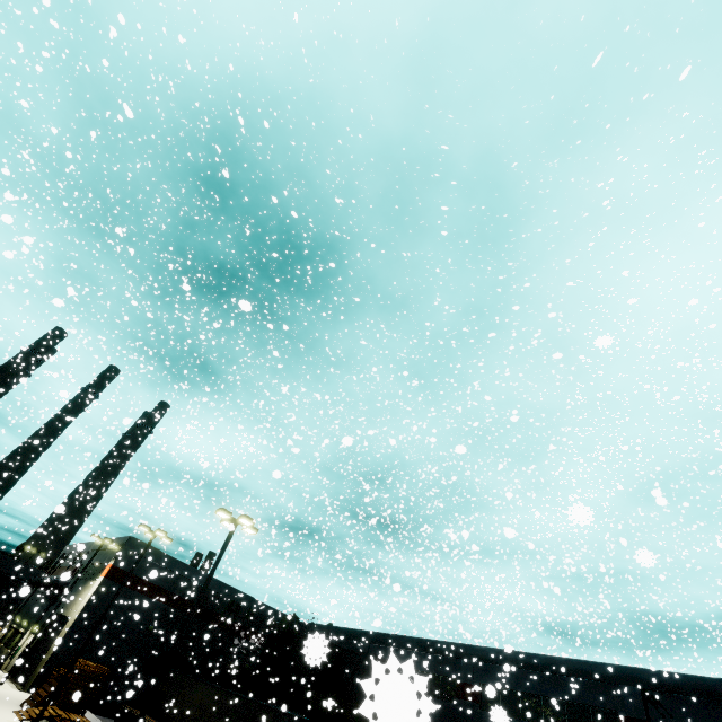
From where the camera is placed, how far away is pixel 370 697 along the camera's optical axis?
25906mm

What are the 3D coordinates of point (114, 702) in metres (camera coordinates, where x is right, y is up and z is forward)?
(-19.63, -27.18, 28.75)

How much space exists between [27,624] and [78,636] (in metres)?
14.0

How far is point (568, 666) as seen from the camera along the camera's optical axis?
24.7 metres

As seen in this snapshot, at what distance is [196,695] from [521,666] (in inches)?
896

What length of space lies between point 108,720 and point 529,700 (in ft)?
102

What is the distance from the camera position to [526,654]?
26531 mm

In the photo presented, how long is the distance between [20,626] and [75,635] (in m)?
16.3

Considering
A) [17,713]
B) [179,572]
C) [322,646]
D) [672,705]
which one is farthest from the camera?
[179,572]

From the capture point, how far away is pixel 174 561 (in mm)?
34812

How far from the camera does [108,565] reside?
31562 millimetres

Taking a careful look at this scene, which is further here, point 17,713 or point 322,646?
point 17,713

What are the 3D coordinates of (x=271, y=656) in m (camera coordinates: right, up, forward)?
(-6.93, -22.80, 27.91)

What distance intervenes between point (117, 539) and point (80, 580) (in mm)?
5214

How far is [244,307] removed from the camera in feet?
11.1

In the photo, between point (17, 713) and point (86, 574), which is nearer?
point (17, 713)

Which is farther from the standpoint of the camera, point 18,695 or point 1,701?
point 18,695

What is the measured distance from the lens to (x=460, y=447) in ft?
19.5

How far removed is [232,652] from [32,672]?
1591 cm

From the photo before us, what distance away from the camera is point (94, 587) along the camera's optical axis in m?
30.4

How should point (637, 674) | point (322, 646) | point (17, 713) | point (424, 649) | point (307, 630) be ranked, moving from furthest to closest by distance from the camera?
point (307, 630), point (424, 649), point (637, 674), point (17, 713), point (322, 646)

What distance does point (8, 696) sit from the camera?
22688 mm

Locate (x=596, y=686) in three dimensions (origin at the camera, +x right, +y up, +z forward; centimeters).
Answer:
(1518, -2100, 2330)
